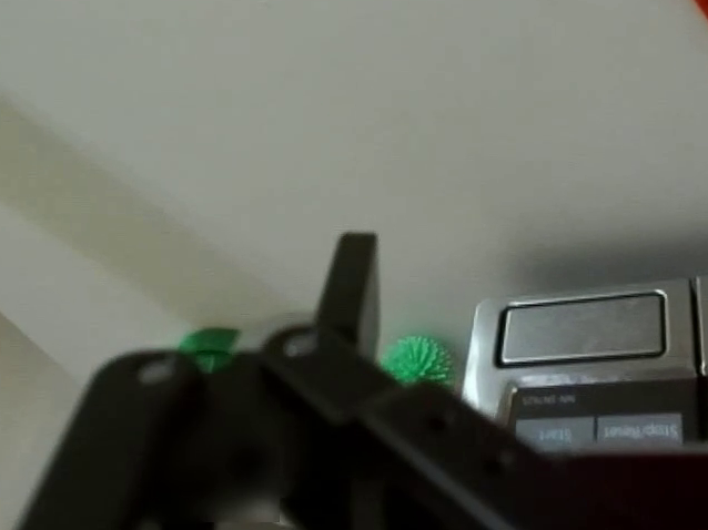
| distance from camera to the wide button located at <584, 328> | 0.306 m |
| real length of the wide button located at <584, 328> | 0.063 m |
